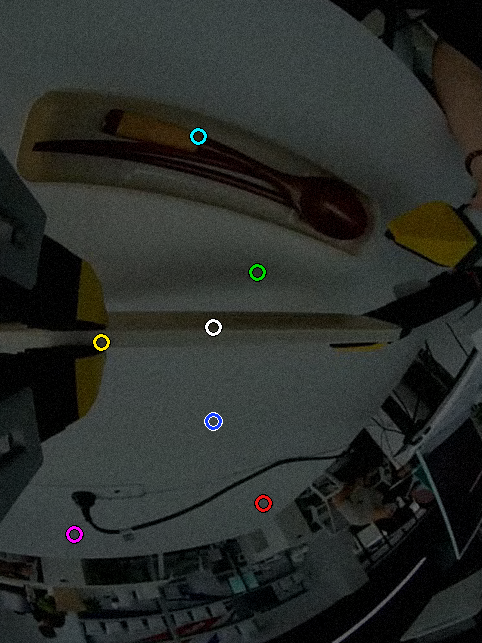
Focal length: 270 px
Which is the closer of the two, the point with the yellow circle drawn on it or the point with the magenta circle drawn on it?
The point with the yellow circle drawn on it
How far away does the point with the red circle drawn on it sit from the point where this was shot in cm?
56 centimeters
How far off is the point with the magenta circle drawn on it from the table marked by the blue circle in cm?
47 centimeters
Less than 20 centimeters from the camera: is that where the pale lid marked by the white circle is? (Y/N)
Y
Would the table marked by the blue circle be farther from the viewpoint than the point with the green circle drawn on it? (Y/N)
Y
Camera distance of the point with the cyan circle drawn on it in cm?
12 centimeters
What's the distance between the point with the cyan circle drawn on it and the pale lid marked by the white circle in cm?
10 centimeters
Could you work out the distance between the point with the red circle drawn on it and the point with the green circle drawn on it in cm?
61 centimeters
